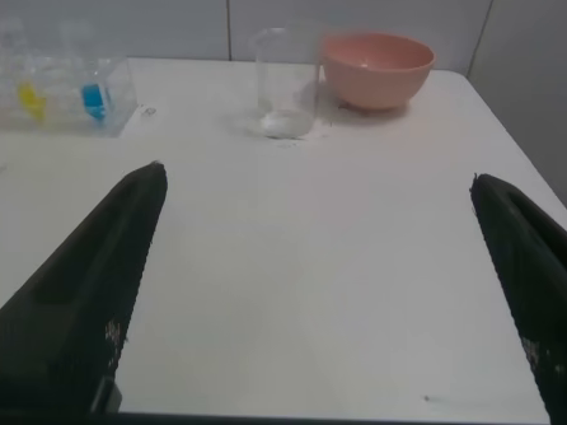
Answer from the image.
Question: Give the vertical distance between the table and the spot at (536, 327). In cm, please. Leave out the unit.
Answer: 18.0

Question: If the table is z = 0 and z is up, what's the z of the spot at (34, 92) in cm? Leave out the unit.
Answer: 4.9

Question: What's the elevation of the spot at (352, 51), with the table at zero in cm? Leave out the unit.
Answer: 5.1

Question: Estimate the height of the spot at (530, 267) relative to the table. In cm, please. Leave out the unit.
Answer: 18.8

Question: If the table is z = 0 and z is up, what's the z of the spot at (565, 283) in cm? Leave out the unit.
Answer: 19.3

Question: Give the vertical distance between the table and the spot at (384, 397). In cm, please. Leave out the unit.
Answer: 0.0

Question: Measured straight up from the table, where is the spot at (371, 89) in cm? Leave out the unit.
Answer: 4.8

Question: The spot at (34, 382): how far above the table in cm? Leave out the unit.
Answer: 19.4

